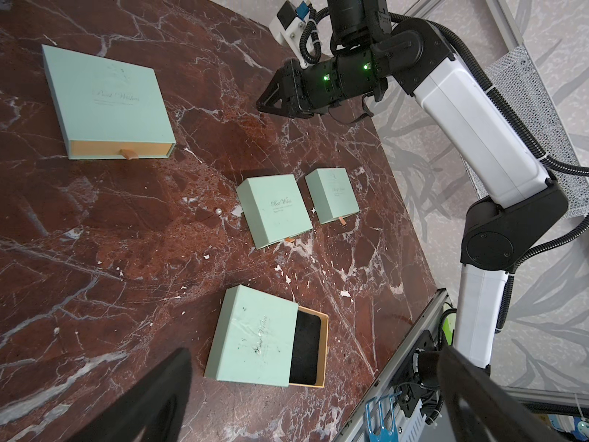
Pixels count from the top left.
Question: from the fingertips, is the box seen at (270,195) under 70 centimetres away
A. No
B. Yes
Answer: B.

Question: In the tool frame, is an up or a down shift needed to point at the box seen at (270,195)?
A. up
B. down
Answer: B.

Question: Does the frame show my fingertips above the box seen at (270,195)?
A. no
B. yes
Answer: A.

